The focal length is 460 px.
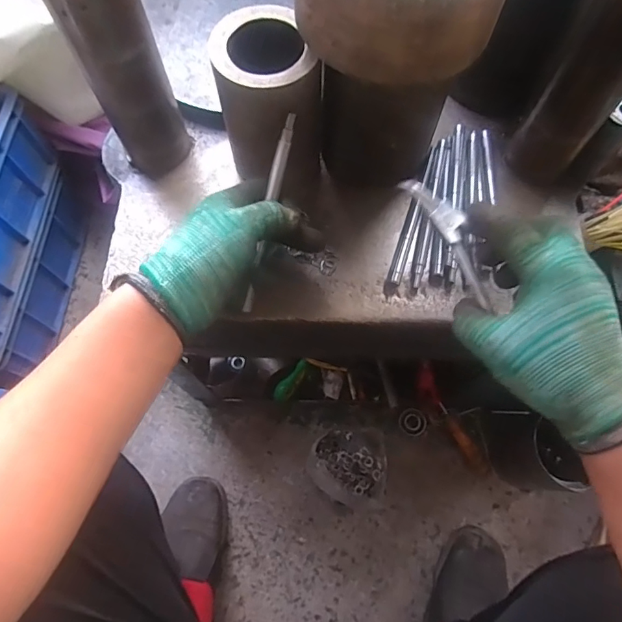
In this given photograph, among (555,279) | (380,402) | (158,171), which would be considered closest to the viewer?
(555,279)

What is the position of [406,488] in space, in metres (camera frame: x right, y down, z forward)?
(0.162, 0.300, 0.781)

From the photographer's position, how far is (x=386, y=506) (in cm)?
77.2

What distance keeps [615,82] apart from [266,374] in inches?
23.66

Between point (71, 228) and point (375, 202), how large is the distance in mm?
649

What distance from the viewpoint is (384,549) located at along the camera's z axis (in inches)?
29.56

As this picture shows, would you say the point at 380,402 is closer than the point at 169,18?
No

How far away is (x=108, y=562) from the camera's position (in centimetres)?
37.8

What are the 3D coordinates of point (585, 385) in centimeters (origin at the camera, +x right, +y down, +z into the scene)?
(16.0, 4.4, 26.6)

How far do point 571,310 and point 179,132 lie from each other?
14.96 inches

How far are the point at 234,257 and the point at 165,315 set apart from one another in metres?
0.062

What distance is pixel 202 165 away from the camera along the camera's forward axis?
48.0 cm

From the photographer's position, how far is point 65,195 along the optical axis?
2.739ft

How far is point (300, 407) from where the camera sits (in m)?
0.828

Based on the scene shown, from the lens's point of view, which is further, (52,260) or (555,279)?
(52,260)

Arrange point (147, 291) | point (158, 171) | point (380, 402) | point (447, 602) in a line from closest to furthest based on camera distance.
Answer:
point (147, 291) < point (158, 171) < point (447, 602) < point (380, 402)

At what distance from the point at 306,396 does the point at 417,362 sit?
0.683ft

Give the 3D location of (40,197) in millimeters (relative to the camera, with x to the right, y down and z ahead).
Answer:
(-464, -196, 797)

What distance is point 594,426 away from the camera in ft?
0.865

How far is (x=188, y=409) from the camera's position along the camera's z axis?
82.3 centimetres

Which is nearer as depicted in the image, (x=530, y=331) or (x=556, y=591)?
(x=530, y=331)

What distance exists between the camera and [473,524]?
760 mm

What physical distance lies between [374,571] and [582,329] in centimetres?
62.1
